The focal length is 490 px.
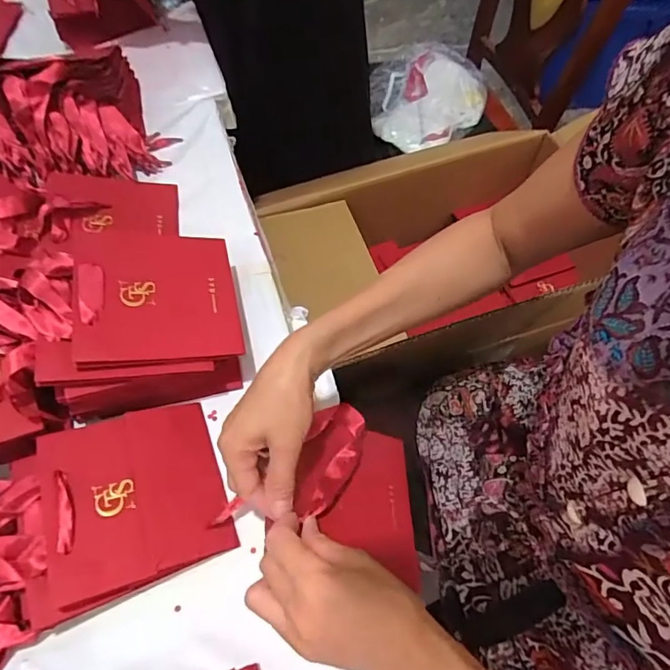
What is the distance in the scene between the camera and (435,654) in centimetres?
29.6

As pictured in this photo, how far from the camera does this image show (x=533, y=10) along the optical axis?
1042 mm

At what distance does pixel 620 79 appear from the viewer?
0.291 meters

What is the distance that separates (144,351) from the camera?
1.377 feet

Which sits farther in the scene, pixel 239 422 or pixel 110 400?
pixel 110 400

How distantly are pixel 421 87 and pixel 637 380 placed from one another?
1100mm

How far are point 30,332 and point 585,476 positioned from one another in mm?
428

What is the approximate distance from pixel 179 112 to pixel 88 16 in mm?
253

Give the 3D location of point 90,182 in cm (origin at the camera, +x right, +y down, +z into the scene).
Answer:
(-28.9, -18.0, 58.4)

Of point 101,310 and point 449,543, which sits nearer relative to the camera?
point 101,310

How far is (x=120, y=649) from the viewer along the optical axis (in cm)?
39.2

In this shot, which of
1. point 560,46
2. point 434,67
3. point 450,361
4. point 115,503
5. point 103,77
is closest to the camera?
point 115,503

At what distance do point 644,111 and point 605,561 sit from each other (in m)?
0.239

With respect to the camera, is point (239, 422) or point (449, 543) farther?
point (449, 543)

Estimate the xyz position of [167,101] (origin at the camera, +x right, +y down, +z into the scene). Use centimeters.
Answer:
(-23.6, -33.0, 69.7)

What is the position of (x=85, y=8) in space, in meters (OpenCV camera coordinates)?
(-0.390, -0.511, 0.773)

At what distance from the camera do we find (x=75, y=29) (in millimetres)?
775

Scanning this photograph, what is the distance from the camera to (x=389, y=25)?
195.7 cm

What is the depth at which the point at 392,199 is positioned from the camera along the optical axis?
0.929m

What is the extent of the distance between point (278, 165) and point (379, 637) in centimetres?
92.7

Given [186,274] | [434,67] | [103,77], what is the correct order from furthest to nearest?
[434,67]
[103,77]
[186,274]

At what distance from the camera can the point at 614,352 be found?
0.795 ft

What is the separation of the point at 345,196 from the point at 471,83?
493mm
